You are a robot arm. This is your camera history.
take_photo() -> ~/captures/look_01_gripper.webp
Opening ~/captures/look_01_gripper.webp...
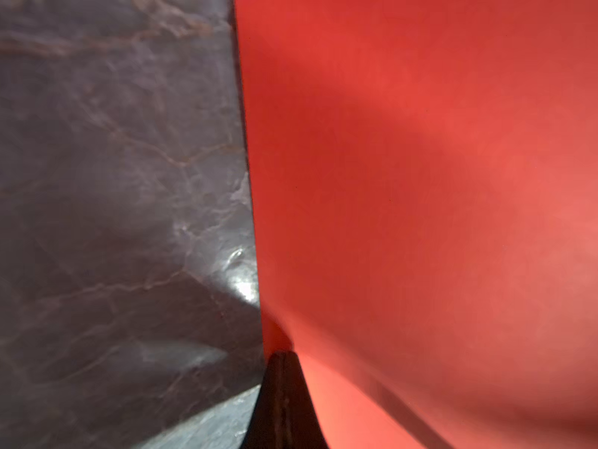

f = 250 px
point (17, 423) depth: 6 cm
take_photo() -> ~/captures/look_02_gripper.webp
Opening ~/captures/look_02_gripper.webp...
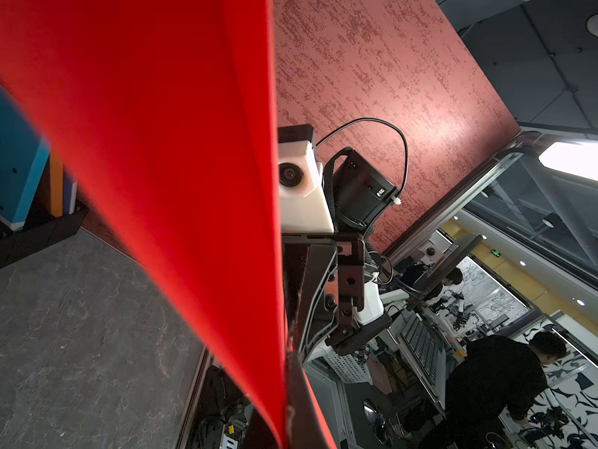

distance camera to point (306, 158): 17 cm
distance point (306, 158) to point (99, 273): 69 cm
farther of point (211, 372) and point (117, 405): point (211, 372)
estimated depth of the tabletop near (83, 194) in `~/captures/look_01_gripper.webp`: 5 cm
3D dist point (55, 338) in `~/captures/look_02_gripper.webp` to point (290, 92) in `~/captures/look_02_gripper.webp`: 69 cm
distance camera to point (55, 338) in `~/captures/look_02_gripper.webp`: 45 cm
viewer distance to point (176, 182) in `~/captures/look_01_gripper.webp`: 6 cm
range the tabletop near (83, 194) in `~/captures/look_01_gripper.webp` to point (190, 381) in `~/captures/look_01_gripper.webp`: 6 cm
